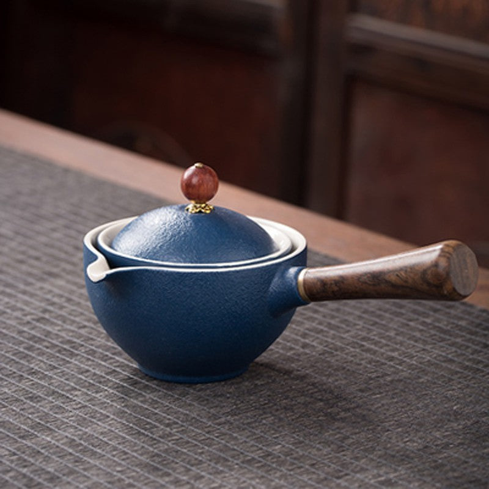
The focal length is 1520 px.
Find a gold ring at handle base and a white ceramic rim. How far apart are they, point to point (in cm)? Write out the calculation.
Gold ring at handle base: pixel (302, 286), depth ≈ 65.1 cm
White ceramic rim: pixel (105, 270), depth ≈ 65.4 cm
Gap across the image ≈ 8.5 cm
Depth gap = 65.4 − 65.1 = 0.3 cm
Straight-line distance = √(gap across the image² + depth gap²) = √(8.5² + 0.3²) = 8.5 cm
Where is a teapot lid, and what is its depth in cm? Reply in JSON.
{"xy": [194, 228], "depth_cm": 66.0}
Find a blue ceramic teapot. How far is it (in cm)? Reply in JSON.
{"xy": [233, 282], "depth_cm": 64.7}
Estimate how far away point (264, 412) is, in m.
0.653
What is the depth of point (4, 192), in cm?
96.5
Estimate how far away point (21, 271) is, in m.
0.817
